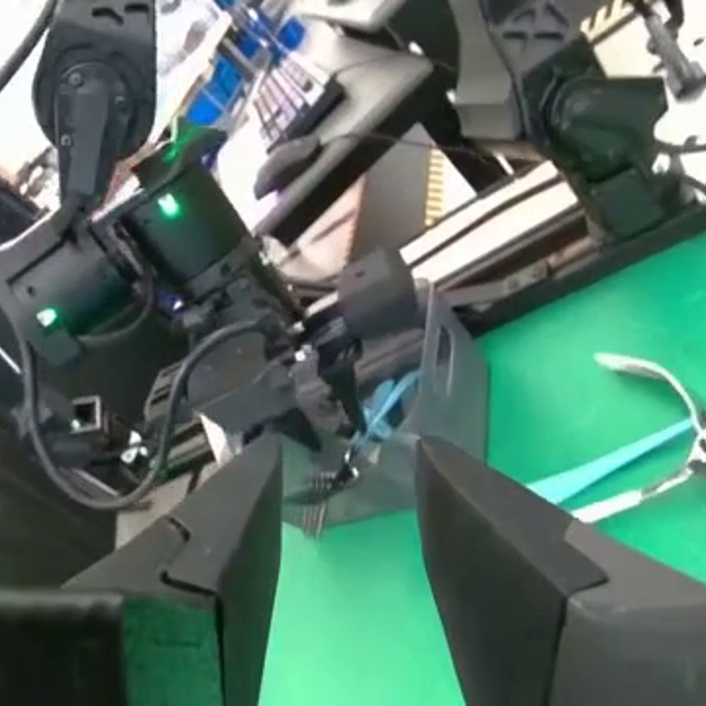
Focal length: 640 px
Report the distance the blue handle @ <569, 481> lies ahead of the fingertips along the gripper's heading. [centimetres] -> 21.3 centimetres
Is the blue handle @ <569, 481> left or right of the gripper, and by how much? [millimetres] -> right 148 millimetres
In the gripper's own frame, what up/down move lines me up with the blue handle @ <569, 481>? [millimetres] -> down 135 millimetres
